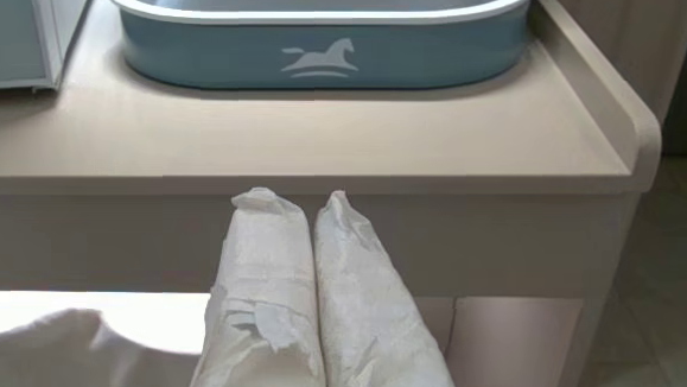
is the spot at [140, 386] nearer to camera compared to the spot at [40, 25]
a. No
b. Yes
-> a. No
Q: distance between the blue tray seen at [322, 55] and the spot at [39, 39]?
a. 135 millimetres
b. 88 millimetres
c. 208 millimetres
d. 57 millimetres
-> c. 208 millimetres
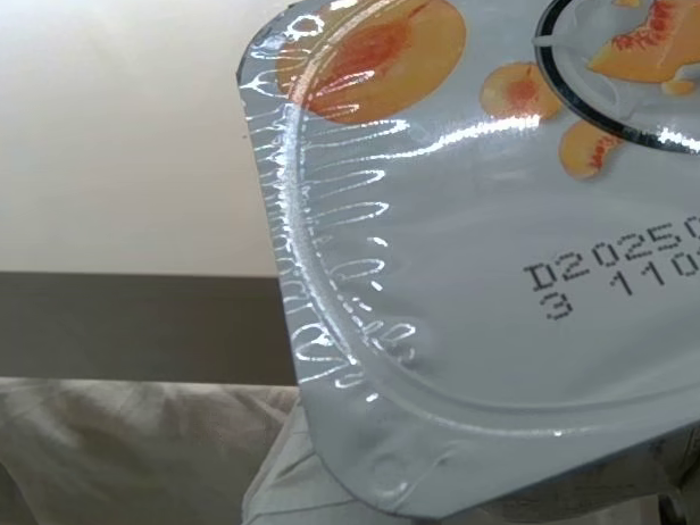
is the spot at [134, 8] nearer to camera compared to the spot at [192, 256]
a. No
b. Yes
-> a. No
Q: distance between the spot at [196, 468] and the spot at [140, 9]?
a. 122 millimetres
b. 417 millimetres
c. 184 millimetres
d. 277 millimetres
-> b. 417 millimetres
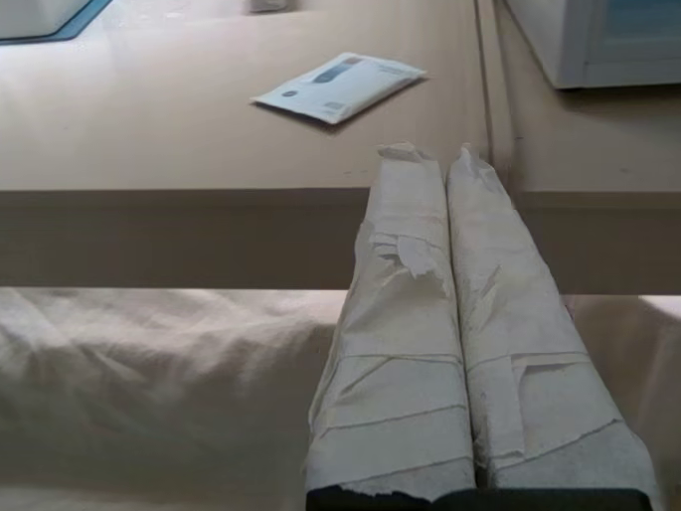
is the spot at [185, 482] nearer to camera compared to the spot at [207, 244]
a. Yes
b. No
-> b. No
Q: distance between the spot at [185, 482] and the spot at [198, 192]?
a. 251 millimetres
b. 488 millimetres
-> b. 488 millimetres
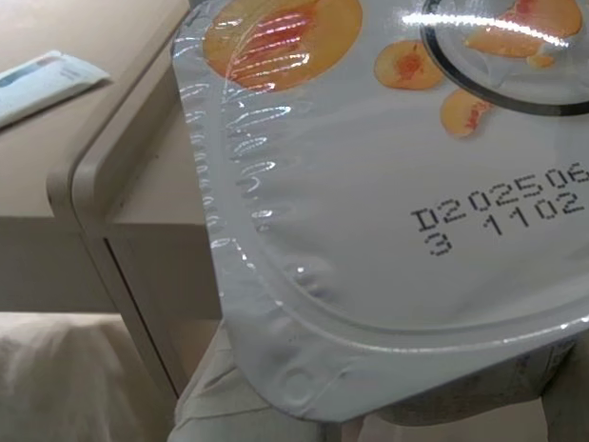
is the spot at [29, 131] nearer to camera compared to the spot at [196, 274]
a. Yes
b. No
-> b. No
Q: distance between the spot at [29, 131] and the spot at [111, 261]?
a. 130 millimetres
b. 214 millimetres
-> a. 130 millimetres
